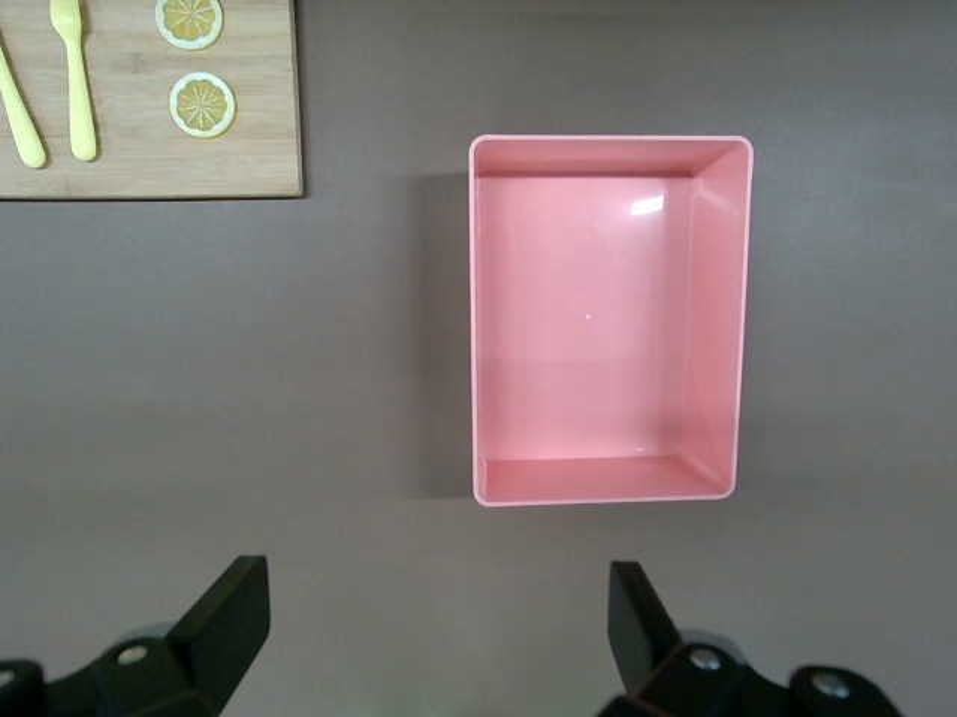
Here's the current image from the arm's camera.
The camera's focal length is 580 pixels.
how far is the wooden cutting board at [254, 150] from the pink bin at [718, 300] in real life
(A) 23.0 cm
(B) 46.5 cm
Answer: (B) 46.5 cm
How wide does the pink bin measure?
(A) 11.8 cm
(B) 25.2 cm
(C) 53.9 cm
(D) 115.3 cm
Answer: (B) 25.2 cm
